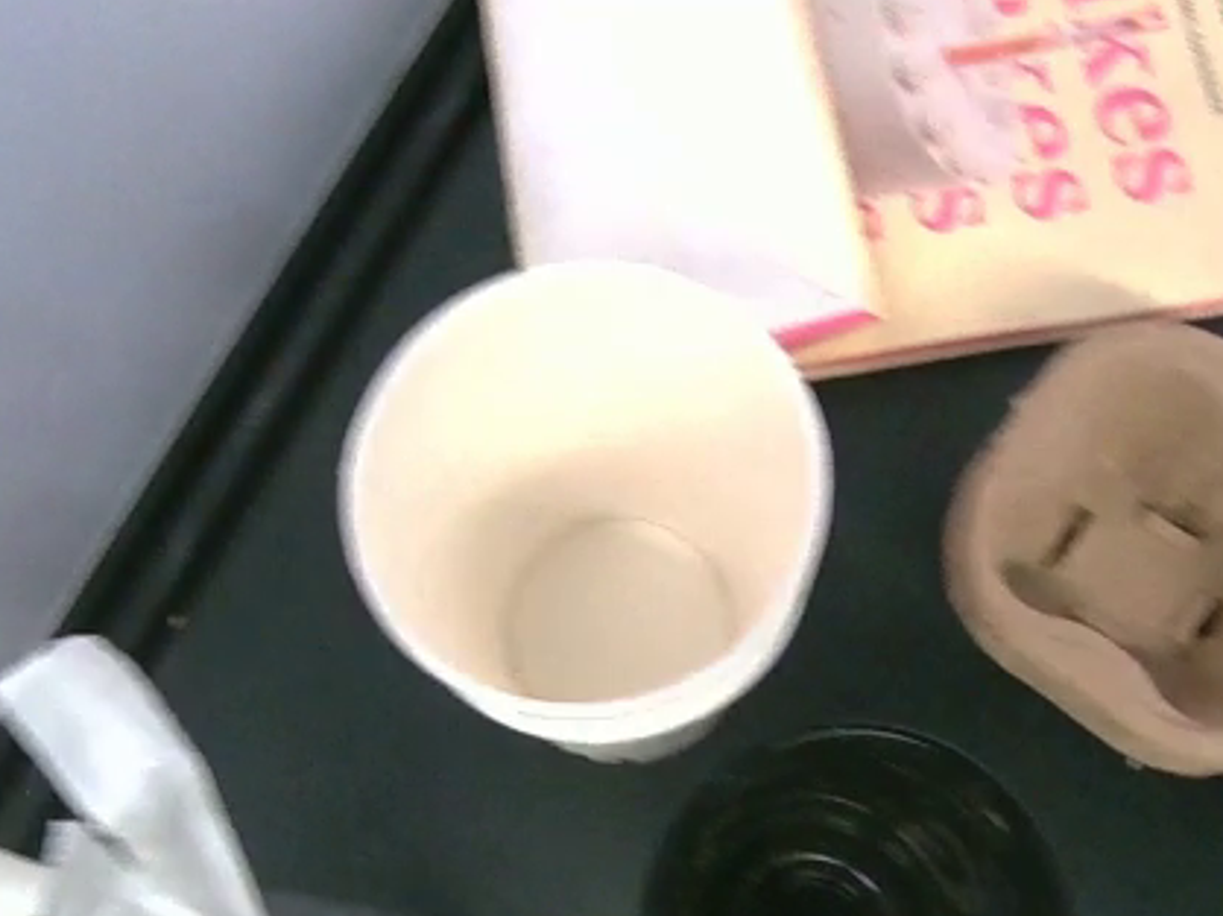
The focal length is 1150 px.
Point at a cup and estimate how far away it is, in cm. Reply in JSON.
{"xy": [586, 458], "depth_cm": 27.7}
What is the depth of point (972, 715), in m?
0.337
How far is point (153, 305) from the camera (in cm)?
38.4
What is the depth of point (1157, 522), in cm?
32.9
